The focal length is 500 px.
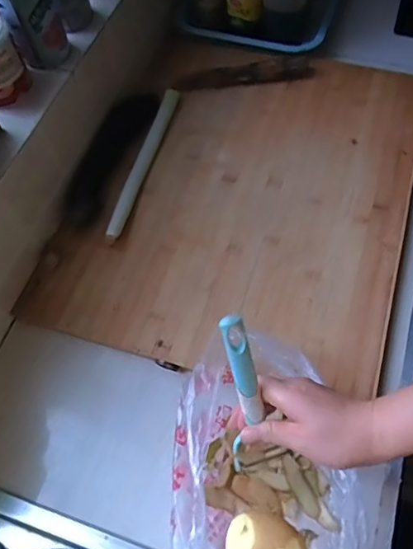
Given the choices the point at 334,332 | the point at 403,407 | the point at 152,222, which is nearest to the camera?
the point at 403,407

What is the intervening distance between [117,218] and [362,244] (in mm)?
329

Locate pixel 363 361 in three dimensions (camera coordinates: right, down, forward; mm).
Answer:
(186, 102, 588)

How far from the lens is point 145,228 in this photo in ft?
2.273

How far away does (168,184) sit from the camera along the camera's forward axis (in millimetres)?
710

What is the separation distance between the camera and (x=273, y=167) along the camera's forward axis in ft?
2.335

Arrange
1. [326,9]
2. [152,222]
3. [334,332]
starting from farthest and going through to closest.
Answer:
[326,9] → [152,222] → [334,332]

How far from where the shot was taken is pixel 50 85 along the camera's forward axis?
0.634 metres

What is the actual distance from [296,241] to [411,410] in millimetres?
310

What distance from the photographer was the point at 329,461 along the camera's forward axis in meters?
0.415

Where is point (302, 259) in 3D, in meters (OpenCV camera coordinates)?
(0.126, -0.020, 0.645)

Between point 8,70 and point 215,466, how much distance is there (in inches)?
20.24

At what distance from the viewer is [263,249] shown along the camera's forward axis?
66.2cm

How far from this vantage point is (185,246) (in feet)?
2.206

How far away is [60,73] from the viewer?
645 millimetres

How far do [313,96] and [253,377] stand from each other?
51.0cm

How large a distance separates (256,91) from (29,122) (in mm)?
356

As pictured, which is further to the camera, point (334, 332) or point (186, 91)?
point (186, 91)

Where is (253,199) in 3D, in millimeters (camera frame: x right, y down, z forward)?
(67, -107, 697)

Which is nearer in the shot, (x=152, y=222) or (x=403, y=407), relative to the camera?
(x=403, y=407)

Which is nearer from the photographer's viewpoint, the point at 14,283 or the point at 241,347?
the point at 241,347

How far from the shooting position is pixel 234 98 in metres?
0.772

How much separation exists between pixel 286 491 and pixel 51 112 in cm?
52.5
